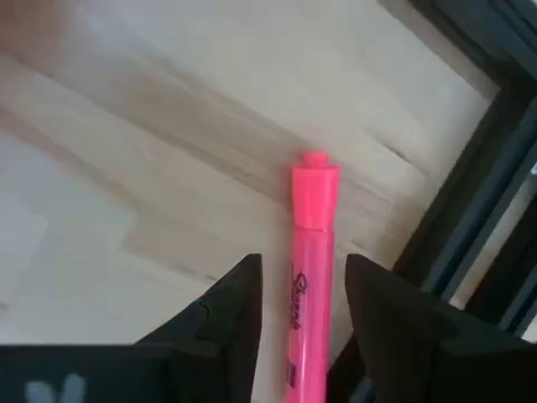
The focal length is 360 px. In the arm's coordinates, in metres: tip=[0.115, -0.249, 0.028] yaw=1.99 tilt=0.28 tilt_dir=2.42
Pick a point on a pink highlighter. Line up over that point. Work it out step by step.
Pink highlighter: pixel (314, 175)
Spot straight below the gripper: (267, 222)
Gap right in the image ≈ 0.016 m
Gap up in the image ≈ 0.020 m
Image right, in the arm's axes = (cos(yaw), sin(yaw)) = (cos(1.99), sin(1.99)) = (-0.407, 0.913)
Image up, in the arm's axes = (-sin(yaw), cos(yaw)) = (-0.913, -0.407)
Move = gap right × image right + gap up × image up = 0.016 × (-0.407, 0.913) + 0.020 × (-0.913, -0.407) = (-0.025, 0.006) m
Goal = tip + move = (0.115, -0.249) + (-0.025, 0.006) = (0.090, -0.243) m
Length of the move = √((-0.025)² + 0.006²) = 0.026 m
Lined up to begin with (within 0.02 m)? 0.026 ≥ 0.02, so no
